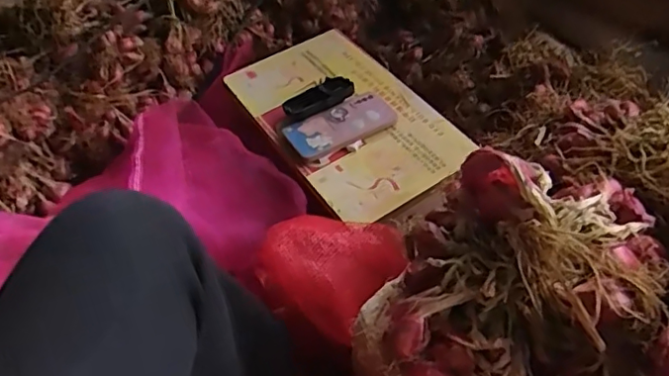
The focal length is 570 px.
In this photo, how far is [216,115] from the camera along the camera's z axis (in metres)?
0.974

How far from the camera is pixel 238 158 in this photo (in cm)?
80.1

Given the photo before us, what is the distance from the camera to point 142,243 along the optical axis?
0.368 m

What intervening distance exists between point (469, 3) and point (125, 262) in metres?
1.047

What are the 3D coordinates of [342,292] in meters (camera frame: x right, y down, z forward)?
(0.010, 0.123, 0.671)

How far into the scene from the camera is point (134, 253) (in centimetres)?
36.3

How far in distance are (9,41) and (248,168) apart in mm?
520

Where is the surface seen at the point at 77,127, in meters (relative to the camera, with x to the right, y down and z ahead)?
(-0.415, -0.098, 0.918)

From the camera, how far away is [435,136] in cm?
84.6

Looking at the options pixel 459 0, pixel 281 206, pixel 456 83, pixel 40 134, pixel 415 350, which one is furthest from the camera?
pixel 459 0

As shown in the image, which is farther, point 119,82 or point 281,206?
point 119,82

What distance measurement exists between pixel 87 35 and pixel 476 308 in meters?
0.824

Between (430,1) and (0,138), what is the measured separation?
33.84 inches

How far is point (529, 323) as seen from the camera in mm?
420

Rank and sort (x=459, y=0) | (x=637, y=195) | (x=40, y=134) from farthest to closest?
(x=459, y=0), (x=40, y=134), (x=637, y=195)

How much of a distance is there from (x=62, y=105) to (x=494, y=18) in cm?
93.7

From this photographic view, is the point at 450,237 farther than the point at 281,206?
No

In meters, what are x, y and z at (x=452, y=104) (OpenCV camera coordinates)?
(0.214, -0.151, 1.028)

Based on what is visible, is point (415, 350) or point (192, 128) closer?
point (415, 350)

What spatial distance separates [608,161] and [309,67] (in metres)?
0.575

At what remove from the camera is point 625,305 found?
391 mm

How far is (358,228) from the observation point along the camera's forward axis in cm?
70.8

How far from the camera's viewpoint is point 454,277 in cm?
44.2
